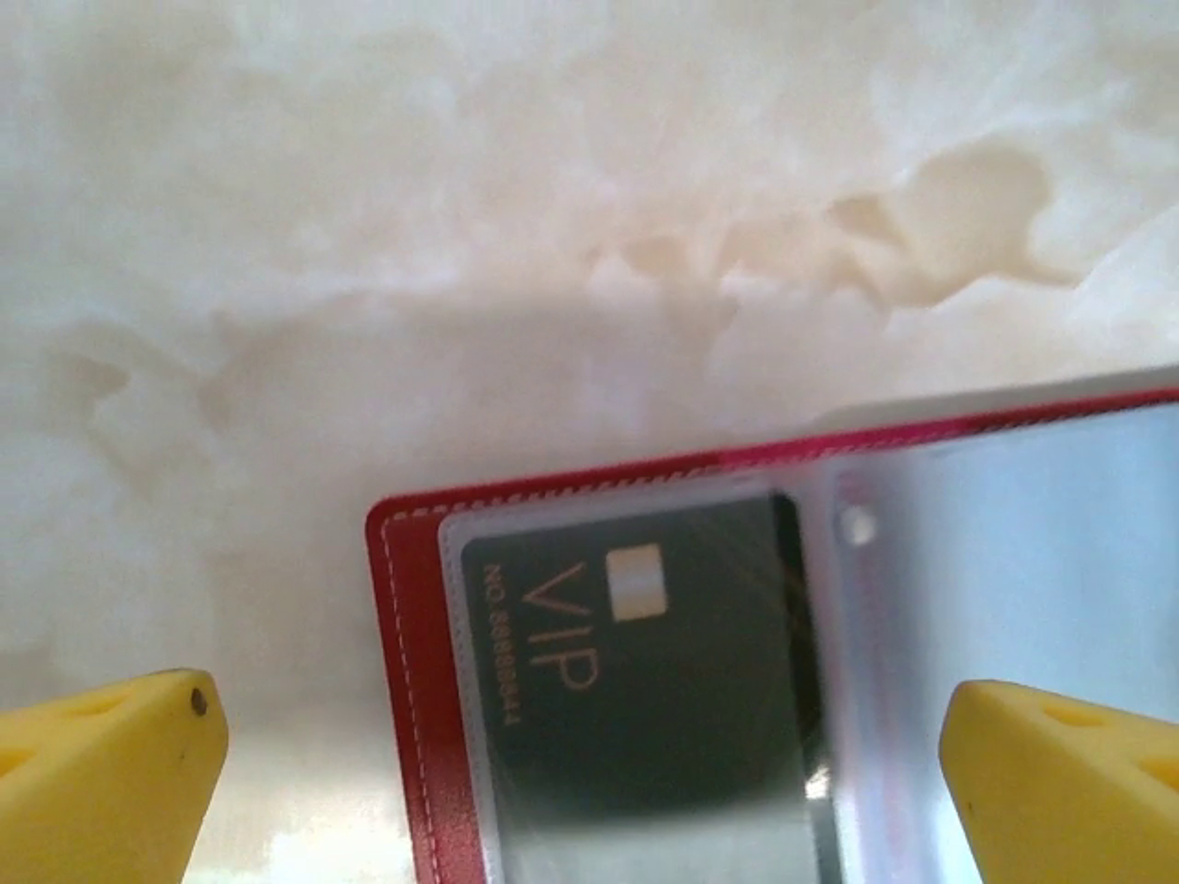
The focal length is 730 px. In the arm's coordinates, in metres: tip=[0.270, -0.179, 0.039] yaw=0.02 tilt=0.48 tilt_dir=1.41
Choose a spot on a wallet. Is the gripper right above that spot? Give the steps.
Wallet: pixel (682, 667)
Going straight down, the gripper lands at: (570, 666)
Gap right in the image ≈ 0.018 m
Gap up in the image ≈ 0.000 m
Image right, in the arm's axes = (cos(yaw), sin(yaw)) = (cos(0.02), sin(0.02)) = (1.000, 0.020)
Image up, in the arm's axes = (-sin(yaw), cos(yaw)) = (-0.020, 1.000)
Move = gap right · image right + gap up · image up = 0.018 · (1.000, 0.020) + 0.000 · (-0.020, 1.000) = (0.018, 0.000) m
New position = tip + move = (0.270, -0.179) + (0.018, 0.000) = (0.288, -0.179) m
Length of the move = √(0.018² + 0.000²) = 0.018 m
Lined up (within 0.02 m)? 0.018 < 0.02, so yes
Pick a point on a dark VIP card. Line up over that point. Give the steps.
Dark VIP card: pixel (645, 645)
Going straight down, the gripper lands at: (570, 666)
Gap right in the image ≈ 0.012 m
Gap up in the image ≈ 0.003 m
Image right, in the arm's axes = (cos(yaw), sin(yaw)) = (cos(0.02), sin(0.02)) = (1.000, 0.020)
Image up, in the arm's axes = (-sin(yaw), cos(yaw)) = (-0.020, 1.000)
Move = gap right · image right + gap up · image up = 0.012 · (1.000, 0.020) + 0.003 · (-0.020, 1.000) = (0.012, 0.003) m
New position = tip + move = (0.270, -0.179) + (0.012, 0.003) = (0.282, -0.176) m
Length of the move = √(0.012² + 0.003²) = 0.012 m
Already lined up (within 0.02 m)? 0.012 < 0.02, so yes
